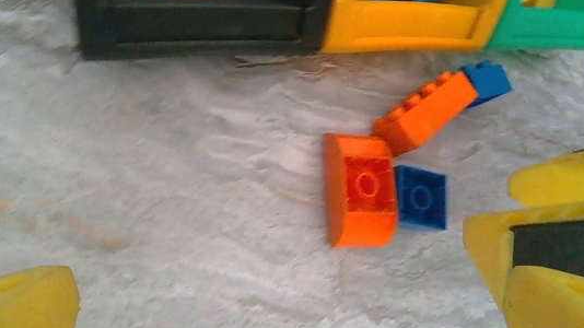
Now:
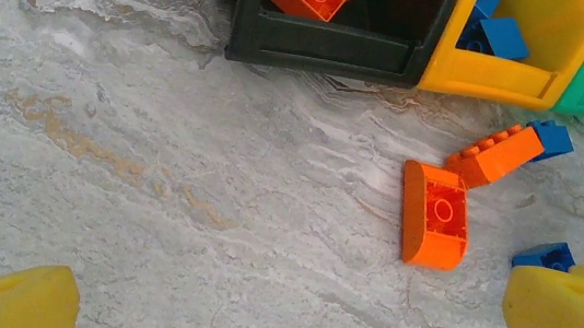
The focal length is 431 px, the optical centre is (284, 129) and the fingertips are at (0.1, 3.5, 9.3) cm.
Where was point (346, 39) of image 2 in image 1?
[223, 14]
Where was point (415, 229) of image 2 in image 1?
[337, 211]
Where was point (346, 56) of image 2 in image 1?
[228, 32]
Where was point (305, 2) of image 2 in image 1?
out of view
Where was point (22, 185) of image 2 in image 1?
out of view
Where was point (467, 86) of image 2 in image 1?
[381, 41]
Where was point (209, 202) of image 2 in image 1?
[95, 225]
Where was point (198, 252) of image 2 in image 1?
[87, 282]
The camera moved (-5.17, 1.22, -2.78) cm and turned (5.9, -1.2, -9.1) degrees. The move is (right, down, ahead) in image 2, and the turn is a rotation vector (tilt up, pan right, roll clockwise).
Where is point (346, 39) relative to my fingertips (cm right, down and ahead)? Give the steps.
In image 1: (223, 14)
Lens distortion: small
With the camera's turn undone = (223, 14) rotated by (-5.9, 1.2, 9.1) degrees = (248, 53)
Shift in x = 248 - 346 = -98 px
Pixels from centre = 248 - 284 = -36 px
Depth = (focal length * move right - pixels from centre * move ahead) / shift = (431 * (-5.17) - (-36) * (-2.78)) / (-98) = (-2228.27 - 100.08) / (-98) = -2328.35 / (-98) = 23.8 cm
Right of the camera = (x - centre x) * depth / focal length = (346 - 284) * 23.8 / 431 = 3.4 cm
Down from the camera = (y - centre y) * depth / focal length = (39 - 129) * 23.8 / 431 = -5.0 cm
From the fingertips = (right, down, depth) - fingertips = (3.4, -5.0, 23.8) - (0.1, 3.5, 9.3) = (3.3, -8.5, 14.5) cm
Between the fingers? no
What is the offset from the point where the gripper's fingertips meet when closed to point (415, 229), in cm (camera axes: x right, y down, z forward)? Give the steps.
In image 1: (337, 211)
Lens distortion: small
With the camera's turn undone = (337, 211) rotated by (-5.9, 1.2, 9.1) degrees = (330, 267)
Shift in x = 330 - 415 = -85 px
Pixels from centre = 330 - 284 = 46 px
Depth = (focal length * move right - pixels from centre * move ahead) / shift = (431 * (-5.17) - 46 * (-2.78)) / (-85) = (-2228.27 - (-127.88)) / (-85) = -2100.39 / (-85) = 24.7 cm
Right of the camera = (x - centre x) * depth / focal length = (415 - 284) * 24.7 / 431 = 7.5 cm
Down from the camera = (y - centre y) * depth / focal length = (229 - 129) * 24.7 / 431 = 5.7 cm
From the fingertips = (right, down, depth) - fingertips = (7.5, 5.7, 24.7) - (0.1, 3.5, 9.3) = (7.4, 2.2, 15.4) cm
Between the fingers? no
